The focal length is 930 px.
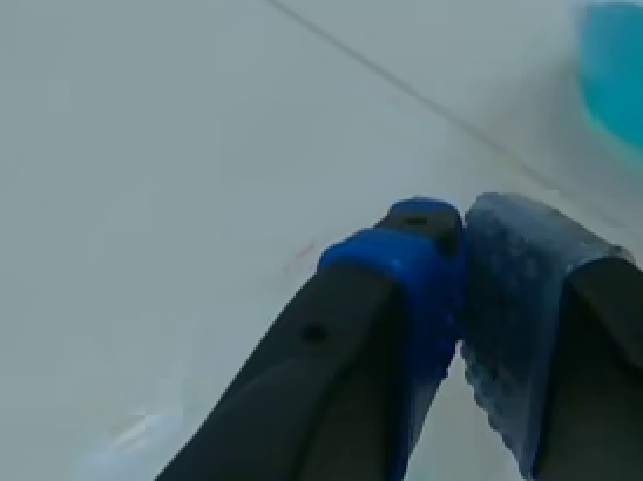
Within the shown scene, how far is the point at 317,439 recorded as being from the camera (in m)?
0.08

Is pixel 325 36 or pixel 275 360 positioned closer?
pixel 275 360

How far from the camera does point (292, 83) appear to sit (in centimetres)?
37.1

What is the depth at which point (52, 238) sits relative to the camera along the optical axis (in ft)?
1.20

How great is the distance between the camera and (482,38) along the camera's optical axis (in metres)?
0.35

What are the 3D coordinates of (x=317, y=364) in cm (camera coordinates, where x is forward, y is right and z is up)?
(8.9, 0.0, -1.2)

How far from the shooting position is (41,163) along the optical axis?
0.39 meters

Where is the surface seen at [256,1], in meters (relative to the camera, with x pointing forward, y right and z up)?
(0.397, -0.027, 0.103)

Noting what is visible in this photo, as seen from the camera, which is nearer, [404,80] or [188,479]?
[188,479]

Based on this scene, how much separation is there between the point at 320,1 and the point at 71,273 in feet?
0.49

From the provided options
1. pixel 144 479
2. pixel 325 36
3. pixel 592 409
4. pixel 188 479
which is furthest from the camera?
pixel 325 36

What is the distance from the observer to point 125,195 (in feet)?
1.21

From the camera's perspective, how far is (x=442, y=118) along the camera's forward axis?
342 mm

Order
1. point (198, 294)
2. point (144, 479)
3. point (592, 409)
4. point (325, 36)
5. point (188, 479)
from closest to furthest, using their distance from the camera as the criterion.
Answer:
1. point (188, 479)
2. point (592, 409)
3. point (144, 479)
4. point (198, 294)
5. point (325, 36)

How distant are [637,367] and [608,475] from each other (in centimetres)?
1.4

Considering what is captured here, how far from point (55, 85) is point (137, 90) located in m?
0.04

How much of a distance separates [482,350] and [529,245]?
0.064ft

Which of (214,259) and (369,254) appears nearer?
(369,254)

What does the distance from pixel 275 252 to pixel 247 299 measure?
0.065 ft

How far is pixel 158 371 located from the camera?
32.6 centimetres

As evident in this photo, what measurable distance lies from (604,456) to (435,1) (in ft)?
0.98

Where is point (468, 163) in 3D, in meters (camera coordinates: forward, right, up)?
(0.330, 0.053, 0.028)

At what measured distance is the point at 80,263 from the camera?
358 millimetres
